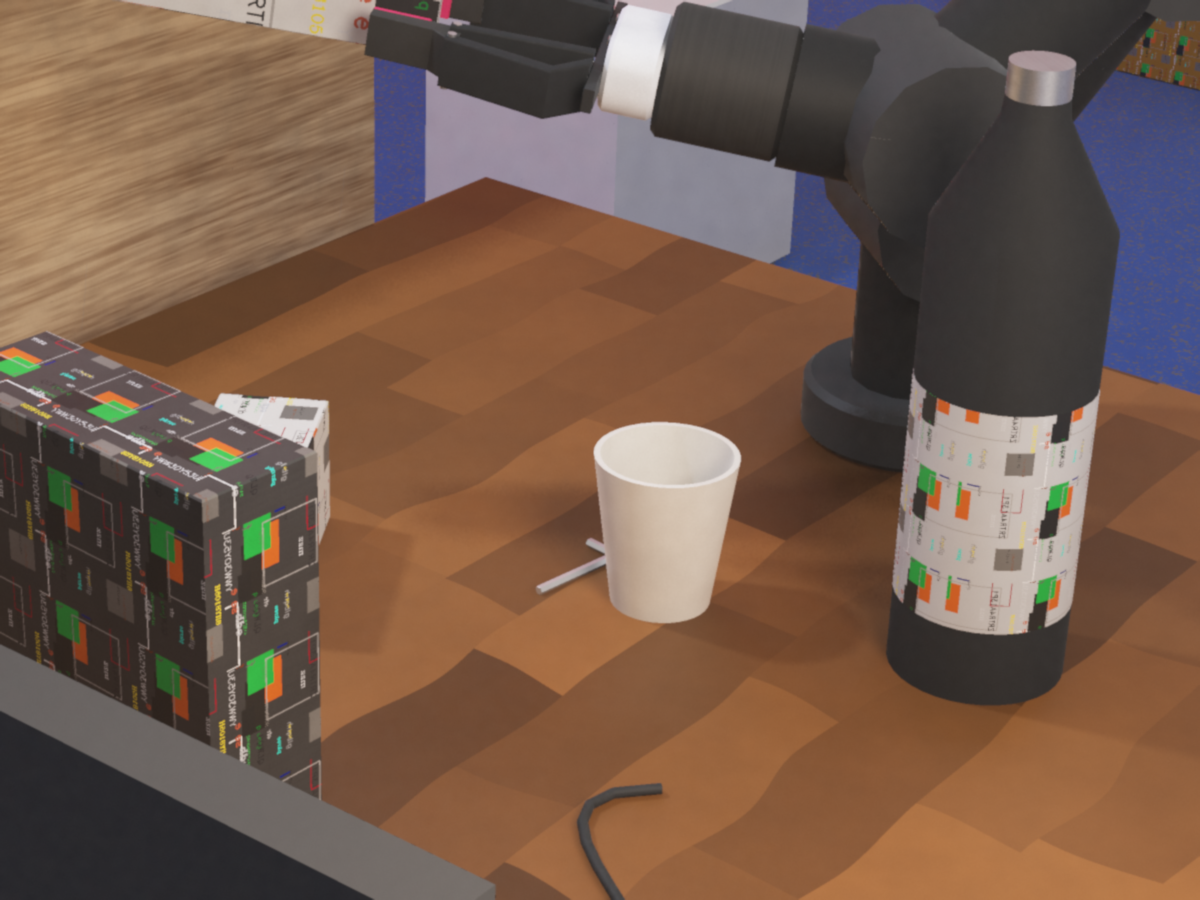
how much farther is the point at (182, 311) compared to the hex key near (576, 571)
29 centimetres
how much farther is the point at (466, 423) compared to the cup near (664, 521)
24 centimetres
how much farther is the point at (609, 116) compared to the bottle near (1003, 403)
180 centimetres
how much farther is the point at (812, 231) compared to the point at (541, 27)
209 centimetres
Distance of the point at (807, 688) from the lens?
129 centimetres
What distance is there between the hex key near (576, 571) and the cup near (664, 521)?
9 centimetres
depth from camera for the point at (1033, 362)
120 centimetres
